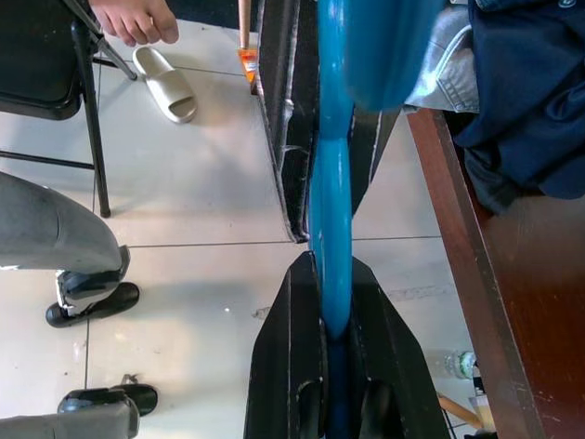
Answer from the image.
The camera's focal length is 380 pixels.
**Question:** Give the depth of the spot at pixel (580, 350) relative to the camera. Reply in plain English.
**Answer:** It's 366 millimeters away.

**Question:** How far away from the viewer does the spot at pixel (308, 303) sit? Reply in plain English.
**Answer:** Depth: 76 millimeters.

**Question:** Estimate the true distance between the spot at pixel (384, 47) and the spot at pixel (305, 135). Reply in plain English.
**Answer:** The distance is about 27 millimeters.

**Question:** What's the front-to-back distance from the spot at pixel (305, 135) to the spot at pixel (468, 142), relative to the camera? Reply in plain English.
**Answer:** Roughly 294 millimeters.

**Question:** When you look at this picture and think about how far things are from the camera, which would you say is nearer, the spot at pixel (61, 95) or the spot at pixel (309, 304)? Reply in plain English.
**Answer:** the spot at pixel (309, 304)

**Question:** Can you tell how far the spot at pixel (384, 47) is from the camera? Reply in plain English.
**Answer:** That's 50 millimeters.

